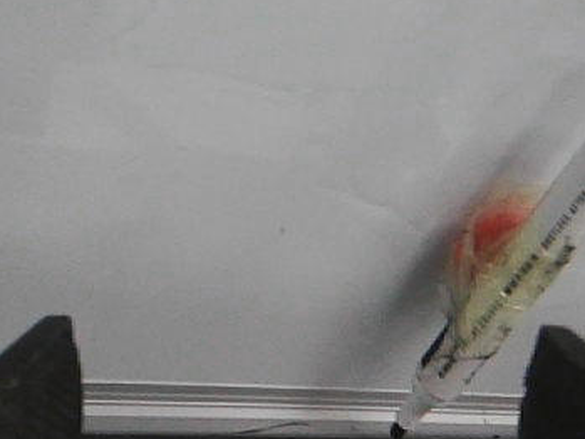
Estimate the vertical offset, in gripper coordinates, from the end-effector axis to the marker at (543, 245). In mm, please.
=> 28 mm down
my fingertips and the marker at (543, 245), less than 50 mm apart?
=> no
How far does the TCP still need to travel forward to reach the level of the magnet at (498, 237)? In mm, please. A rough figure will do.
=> 105 mm
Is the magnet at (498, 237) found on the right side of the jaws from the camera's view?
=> yes
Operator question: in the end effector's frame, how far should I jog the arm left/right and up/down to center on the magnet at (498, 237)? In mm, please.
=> 54 mm to the right and 31 mm down
